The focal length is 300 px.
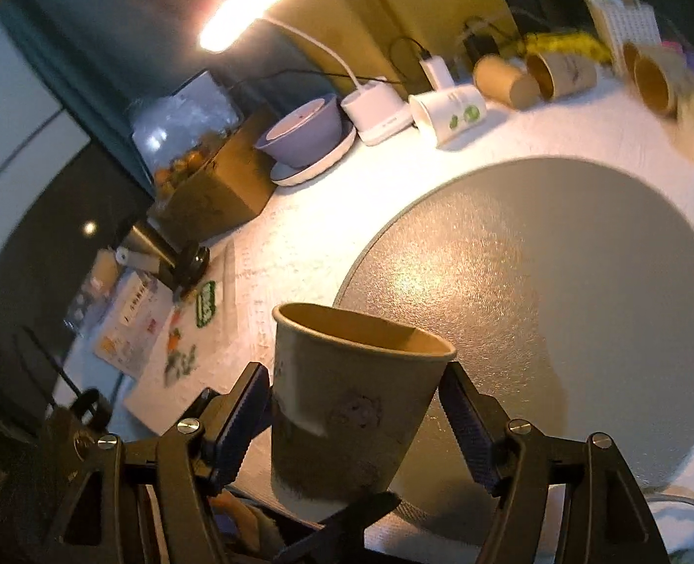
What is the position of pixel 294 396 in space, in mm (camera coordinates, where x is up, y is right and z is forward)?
(-37, -17, 93)

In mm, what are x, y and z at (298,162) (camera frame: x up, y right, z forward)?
(204, -84, 488)

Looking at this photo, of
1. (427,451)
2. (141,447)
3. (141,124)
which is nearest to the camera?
(141,447)

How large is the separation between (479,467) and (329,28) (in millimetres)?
541

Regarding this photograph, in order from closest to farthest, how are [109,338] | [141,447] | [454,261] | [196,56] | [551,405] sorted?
[141,447]
[551,405]
[454,261]
[109,338]
[196,56]

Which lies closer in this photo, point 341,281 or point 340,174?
point 341,281

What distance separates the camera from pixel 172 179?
18.19 inches

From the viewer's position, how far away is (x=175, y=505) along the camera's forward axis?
4.4cm

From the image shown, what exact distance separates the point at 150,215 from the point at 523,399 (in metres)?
0.664

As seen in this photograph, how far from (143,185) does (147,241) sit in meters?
0.203

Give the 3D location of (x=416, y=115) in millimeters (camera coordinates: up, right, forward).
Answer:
(223, 92, 354)

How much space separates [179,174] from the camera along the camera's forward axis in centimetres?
46.0

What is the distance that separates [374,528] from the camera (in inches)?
5.52

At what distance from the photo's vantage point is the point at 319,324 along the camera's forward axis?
136mm

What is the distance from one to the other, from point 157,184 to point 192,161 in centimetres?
8.3

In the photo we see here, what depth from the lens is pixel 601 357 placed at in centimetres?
12.2

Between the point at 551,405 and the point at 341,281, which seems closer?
the point at 551,405

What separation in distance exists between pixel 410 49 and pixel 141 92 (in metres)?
0.592

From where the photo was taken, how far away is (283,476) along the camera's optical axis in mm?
100

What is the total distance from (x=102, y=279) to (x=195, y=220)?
21.8 centimetres

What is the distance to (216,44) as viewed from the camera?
279 millimetres

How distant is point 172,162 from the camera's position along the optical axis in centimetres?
46.3

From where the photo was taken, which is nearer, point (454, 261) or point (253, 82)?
point (454, 261)
